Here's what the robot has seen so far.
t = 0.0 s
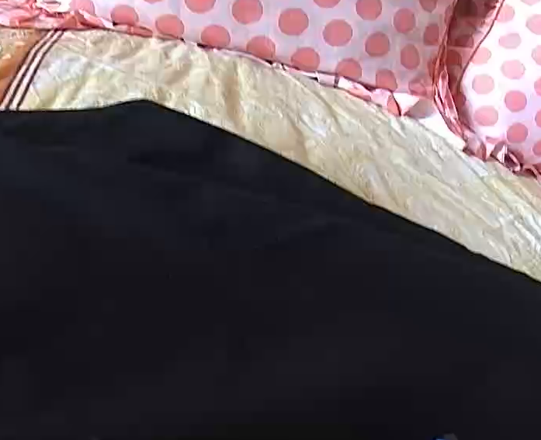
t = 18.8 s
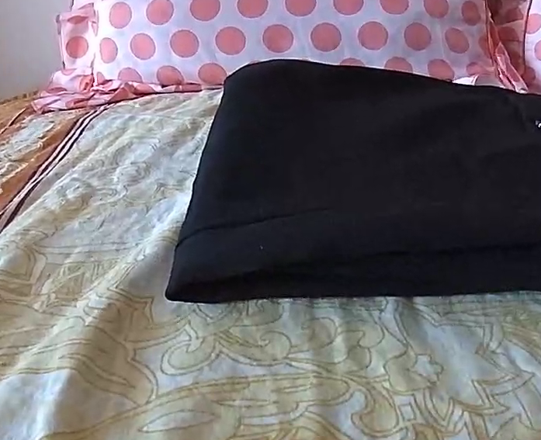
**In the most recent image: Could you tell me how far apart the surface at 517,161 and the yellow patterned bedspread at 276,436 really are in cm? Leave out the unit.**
18.7

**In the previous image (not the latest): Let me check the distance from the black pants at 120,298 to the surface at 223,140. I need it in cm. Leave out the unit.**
12.0

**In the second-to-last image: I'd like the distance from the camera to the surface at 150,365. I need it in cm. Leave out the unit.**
14.9

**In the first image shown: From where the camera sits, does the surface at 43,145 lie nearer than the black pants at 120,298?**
no

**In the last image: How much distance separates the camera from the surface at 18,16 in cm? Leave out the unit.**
54.4

